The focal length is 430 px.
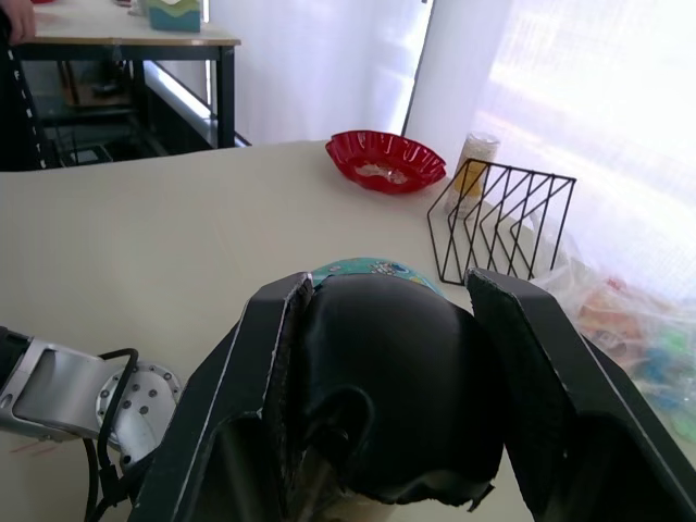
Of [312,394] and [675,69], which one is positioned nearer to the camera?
[312,394]

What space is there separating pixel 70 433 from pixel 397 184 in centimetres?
62.5

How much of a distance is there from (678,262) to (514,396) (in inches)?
31.75

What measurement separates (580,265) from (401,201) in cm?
31.7

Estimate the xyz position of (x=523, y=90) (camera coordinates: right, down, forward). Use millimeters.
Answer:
(344, -333, 846)

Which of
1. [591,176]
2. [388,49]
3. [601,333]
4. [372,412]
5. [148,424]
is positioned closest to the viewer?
[372,412]

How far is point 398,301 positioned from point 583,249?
0.861 meters

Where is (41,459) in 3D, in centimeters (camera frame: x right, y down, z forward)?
(-25.7, 16.7, 35.0)

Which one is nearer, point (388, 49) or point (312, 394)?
point (312, 394)

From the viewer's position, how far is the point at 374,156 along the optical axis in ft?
3.093

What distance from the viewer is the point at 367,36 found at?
3.798 feet

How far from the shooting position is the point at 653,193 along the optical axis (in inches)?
27.65

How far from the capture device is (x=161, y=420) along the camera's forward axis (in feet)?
0.964

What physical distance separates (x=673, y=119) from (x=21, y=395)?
0.867m

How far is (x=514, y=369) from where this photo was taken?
0.230 ft

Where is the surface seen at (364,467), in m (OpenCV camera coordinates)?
(0.002, 0.030, 0.061)

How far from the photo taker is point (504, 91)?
34.69 inches

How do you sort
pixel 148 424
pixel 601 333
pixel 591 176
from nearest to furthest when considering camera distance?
1. pixel 148 424
2. pixel 601 333
3. pixel 591 176

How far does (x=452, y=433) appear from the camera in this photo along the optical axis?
6.5 cm

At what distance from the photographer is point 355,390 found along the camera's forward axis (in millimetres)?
65

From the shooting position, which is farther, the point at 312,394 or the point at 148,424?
the point at 148,424

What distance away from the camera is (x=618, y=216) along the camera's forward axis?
75.4cm

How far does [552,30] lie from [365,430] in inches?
36.01
